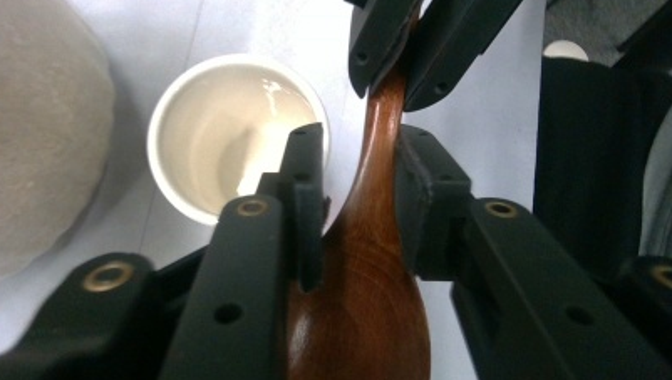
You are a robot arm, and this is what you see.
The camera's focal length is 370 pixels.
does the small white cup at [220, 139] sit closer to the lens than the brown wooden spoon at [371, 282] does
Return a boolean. false
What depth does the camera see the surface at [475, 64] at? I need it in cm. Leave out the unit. 21.0
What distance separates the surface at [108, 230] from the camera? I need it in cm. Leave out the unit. 18.7
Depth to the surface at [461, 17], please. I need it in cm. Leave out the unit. 8.4
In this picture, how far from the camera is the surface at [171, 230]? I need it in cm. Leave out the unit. 18.9
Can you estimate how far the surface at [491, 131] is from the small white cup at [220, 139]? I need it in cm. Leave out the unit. 14.5
